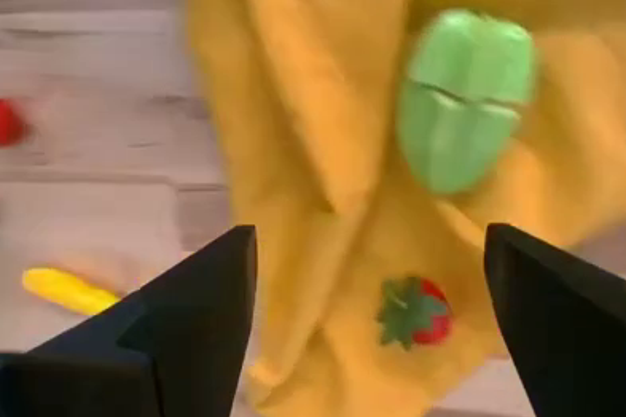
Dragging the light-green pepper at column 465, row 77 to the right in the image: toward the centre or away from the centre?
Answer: away from the centre
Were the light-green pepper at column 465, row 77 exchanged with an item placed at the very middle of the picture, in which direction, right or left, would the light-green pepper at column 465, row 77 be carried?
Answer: left
